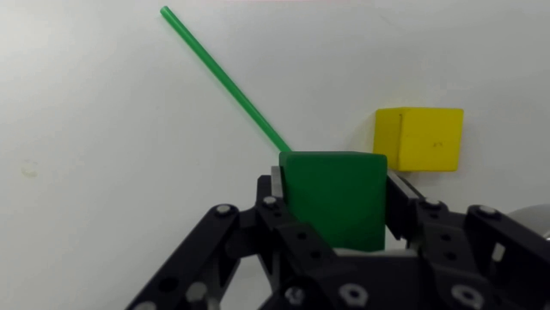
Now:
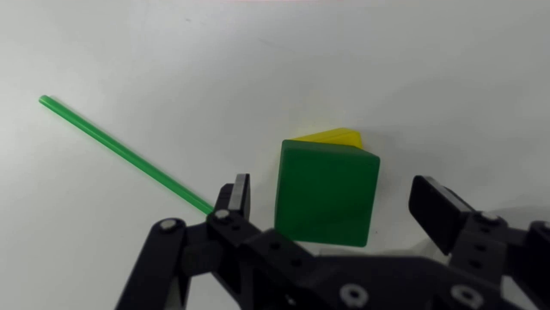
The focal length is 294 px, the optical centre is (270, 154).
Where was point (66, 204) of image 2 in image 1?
[154, 118]
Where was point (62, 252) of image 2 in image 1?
[135, 165]
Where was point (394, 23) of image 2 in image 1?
[489, 31]
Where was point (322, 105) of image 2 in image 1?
[413, 85]
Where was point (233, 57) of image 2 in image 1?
[350, 22]
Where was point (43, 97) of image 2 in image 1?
[164, 8]
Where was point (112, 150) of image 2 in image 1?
[217, 77]
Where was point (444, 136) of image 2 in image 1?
[503, 138]
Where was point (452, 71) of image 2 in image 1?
[523, 84]
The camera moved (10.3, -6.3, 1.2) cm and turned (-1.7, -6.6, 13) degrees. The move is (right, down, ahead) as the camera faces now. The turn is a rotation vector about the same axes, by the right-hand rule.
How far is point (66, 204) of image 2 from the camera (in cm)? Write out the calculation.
In image 1: (154, 118)
Lens distortion: small
Without the rotation = (154, 118) rotated by (1.7, 6.6, -13) degrees = (185, 133)
Shift in x = 185 - 66 = 119 px
Pixels from centre = 185 - 270 = -85 px
Depth = (focal length * move right - pixels from centre * move ahead) / shift = (294 * 10.3 - (-85) * 1.2) / 119 = (3028.2 - (-102)) / 119 = 3130.2 / 119 = 26.3 cm
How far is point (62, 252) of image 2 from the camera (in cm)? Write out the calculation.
In image 1: (135, 165)
Lens distortion: small
Without the rotation = (135, 165) rotated by (1.7, 6.6, -13) degrees = (179, 181)
Shift in x = 179 - 62 = 117 px
Pixels from centre = 179 - 270 = -91 px
Depth = (focal length * move right - pixels from centre * move ahead) / shift = (294 * 10.3 - (-91) * 1.2) / 117 = (3028.2 - (-109.2)) / 117 = 3137.4 / 117 = 26.8 cm
